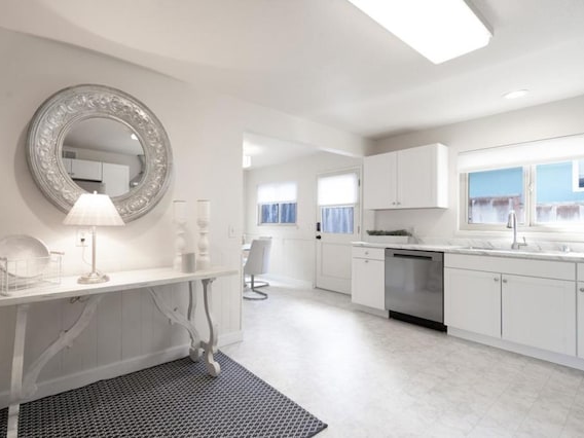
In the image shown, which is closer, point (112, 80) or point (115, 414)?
point (115, 414)

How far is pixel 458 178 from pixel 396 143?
3.33 feet

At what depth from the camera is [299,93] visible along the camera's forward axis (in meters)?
2.86

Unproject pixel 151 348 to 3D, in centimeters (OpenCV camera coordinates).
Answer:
(-113, 104, 251)

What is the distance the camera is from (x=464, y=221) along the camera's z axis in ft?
11.7

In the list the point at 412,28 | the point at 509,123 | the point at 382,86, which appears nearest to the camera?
the point at 412,28

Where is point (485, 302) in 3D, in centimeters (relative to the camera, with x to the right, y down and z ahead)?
(182, 78, 280)

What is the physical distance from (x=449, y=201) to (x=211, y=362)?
3129 millimetres

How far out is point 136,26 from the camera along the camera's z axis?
6.34 ft

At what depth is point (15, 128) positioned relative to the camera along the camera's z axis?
1.99 m

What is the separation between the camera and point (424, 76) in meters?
2.48

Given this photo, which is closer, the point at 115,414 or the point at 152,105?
the point at 115,414

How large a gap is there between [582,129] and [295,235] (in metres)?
4.22

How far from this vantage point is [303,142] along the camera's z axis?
362 cm

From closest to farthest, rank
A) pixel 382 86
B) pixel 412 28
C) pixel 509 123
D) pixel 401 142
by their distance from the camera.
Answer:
1. pixel 412 28
2. pixel 382 86
3. pixel 509 123
4. pixel 401 142

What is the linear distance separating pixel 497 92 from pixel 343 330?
2737 mm

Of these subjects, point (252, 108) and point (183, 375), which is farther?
point (252, 108)

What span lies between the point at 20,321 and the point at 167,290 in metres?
1.03

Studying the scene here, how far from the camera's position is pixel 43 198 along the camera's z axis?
81.5 inches

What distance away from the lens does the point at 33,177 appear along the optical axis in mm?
2014

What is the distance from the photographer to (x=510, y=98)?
9.29ft

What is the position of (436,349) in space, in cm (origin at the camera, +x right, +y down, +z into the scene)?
(132, 119, 275)

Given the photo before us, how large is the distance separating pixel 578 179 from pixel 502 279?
1248 mm
